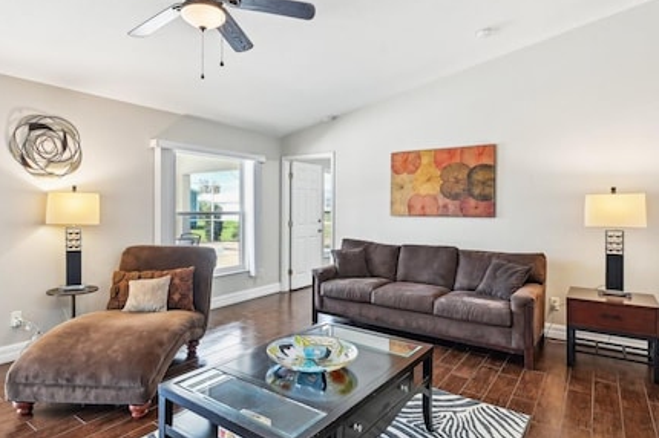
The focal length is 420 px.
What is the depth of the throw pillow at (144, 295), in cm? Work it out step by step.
Edge pixels: (123, 311), (170, 276)
Real size: about 48.0 cm
Size in pixels = sqrt((170 - 123)^2 + (311 - 276)^2) = 59 px
Distance = focal length * real size / size in pixels = 420 * 48.0 / 59 = 341.7 cm
